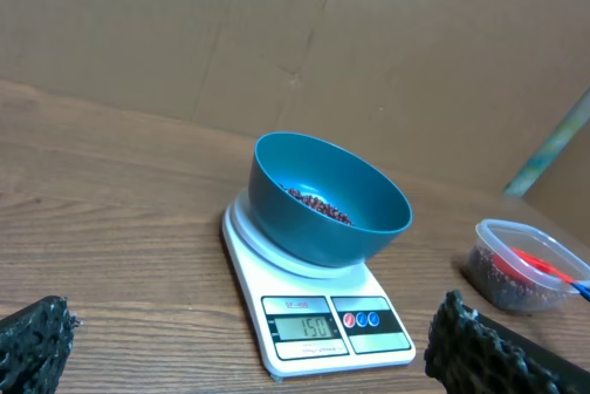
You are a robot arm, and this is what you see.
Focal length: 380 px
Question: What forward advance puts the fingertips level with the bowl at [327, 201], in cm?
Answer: 32.7 centimetres

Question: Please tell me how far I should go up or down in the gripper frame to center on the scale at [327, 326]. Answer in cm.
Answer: 17.9 centimetres down

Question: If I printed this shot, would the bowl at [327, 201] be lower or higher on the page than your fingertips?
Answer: higher

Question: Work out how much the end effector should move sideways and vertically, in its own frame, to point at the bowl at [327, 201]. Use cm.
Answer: 8.2 centimetres to the right and 14.5 centimetres down

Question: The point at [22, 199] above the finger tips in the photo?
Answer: yes

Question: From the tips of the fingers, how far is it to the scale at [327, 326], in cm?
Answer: 25.2 centimetres

